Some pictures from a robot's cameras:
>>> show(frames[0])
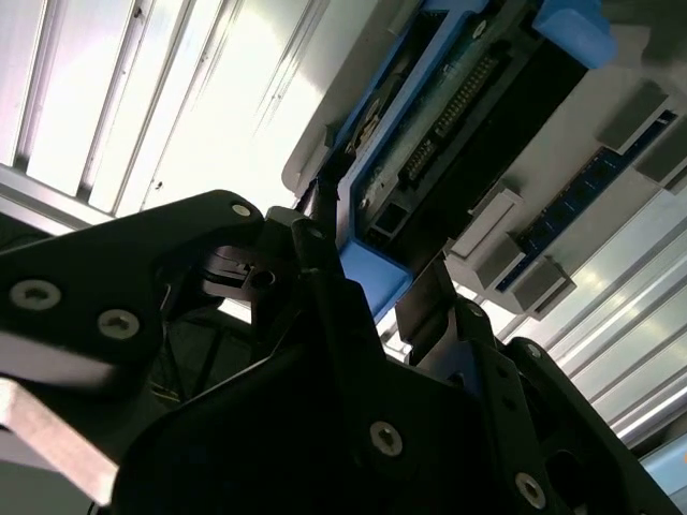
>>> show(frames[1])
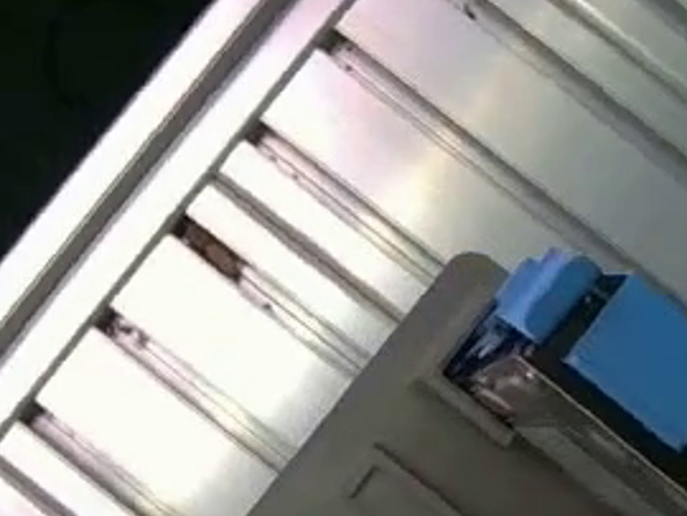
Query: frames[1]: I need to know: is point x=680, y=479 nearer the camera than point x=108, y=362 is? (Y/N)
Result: Y
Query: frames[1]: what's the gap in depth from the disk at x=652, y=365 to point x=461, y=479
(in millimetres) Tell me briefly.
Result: By about 144 mm.
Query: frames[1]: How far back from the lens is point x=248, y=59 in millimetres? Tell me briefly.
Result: I'd say 353 mm.
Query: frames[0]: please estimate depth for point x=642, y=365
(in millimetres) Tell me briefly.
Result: Around 355 mm.
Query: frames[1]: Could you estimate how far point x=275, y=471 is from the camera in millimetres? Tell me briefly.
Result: Maybe 328 mm.
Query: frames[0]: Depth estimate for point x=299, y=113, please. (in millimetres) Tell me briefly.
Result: 252 mm or so.
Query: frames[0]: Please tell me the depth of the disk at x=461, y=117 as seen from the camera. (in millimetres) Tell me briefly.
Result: Roughly 103 mm from the viewpoint.
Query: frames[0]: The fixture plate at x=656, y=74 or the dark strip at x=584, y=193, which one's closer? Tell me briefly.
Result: The fixture plate is closest.
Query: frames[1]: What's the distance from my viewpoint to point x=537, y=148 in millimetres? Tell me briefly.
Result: Approximately 343 mm.
